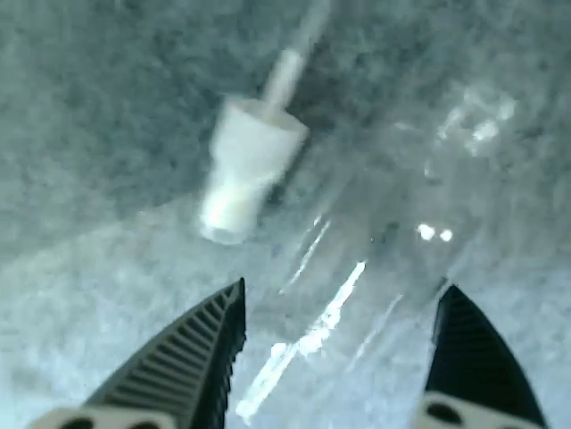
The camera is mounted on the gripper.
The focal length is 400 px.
<question>i need the depth for the surface at (487, 109)
[inches] Digits only.</question>
<answer>4.5</answer>
<question>If you stretched a string from the surface at (487, 109) straight to the surface at (407, 95), how long would it be? [inches] Digits only.</question>
<answer>0.9</answer>
<question>Tell me how far it is between the surface at (138, 102) and the surface at (405, 360). [inches] Digits only.</question>
<answer>5.1</answer>
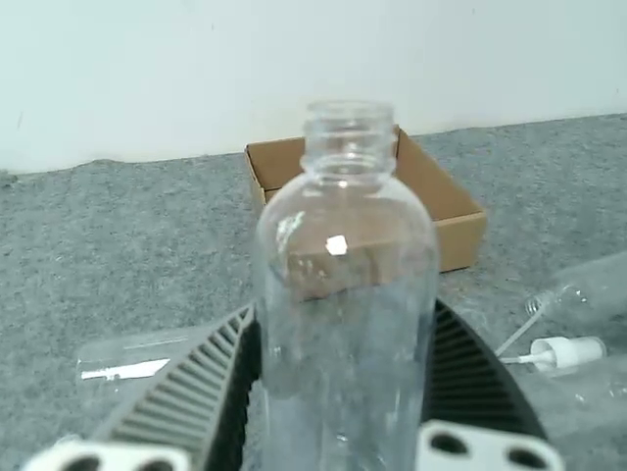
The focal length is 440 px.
<question>i need the depth for the bottle at (349, 245)
[inches] Digits only.</question>
<answer>4.0</answer>
<question>If you stretched a string from the surface at (417, 47) straight to the bottle at (349, 245), how long would it be? [inches] Digits only.</question>
<answer>19.6</answer>
<question>Tell me how far it is between the surface at (30, 342) and the surface at (552, 113). [inches] Digits only.</question>
<answer>25.5</answer>
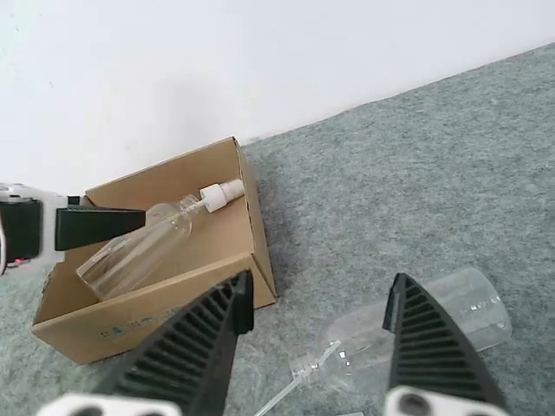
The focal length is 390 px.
<question>i need the depth for the box at (146, 313)
[inches] Digits only.</question>
<answer>10.7</answer>
<question>If you stretched a string from the surface at (130, 109) straight to the box at (146, 313), how long would it be? [inches] Digits only.</question>
<answer>11.8</answer>
<question>Tell me how far it is between the surface at (143, 42) and the surface at (166, 243). [inches] Digits only.</question>
<answer>8.9</answer>
